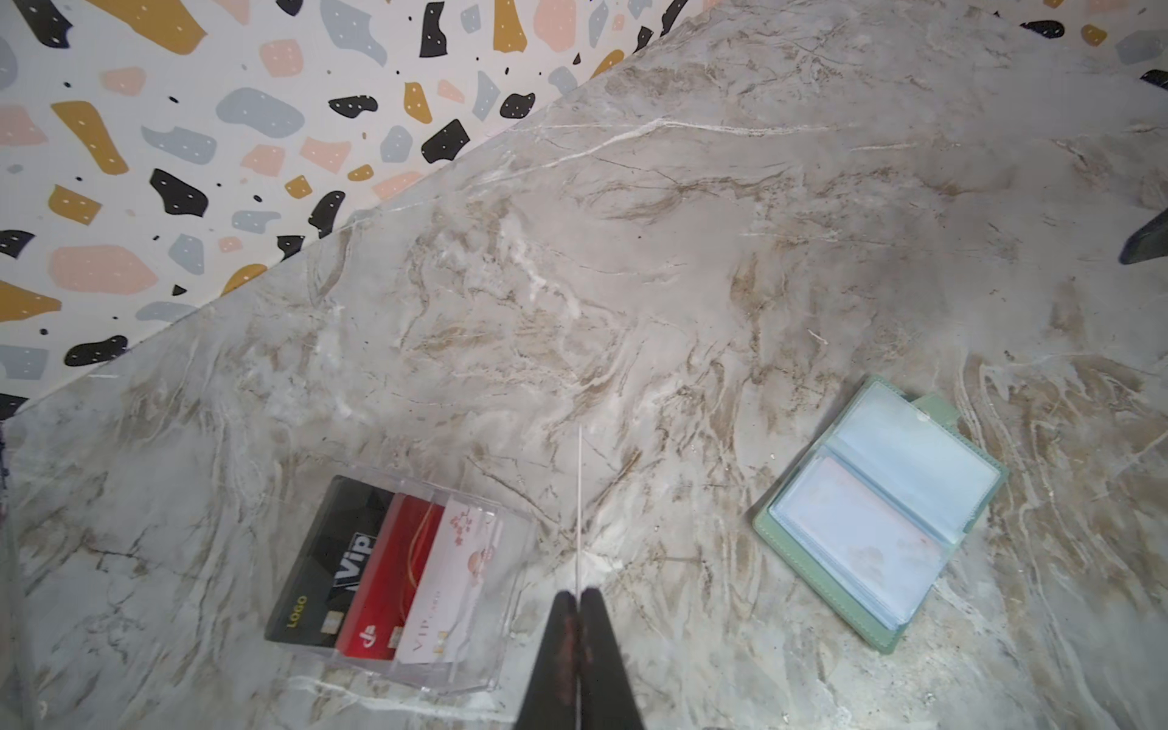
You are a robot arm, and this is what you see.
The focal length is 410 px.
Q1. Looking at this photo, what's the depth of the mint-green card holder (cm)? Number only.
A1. 28

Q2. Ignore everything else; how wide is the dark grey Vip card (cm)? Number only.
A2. 4

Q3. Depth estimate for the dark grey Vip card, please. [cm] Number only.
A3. 24

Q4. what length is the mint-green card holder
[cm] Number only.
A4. 16

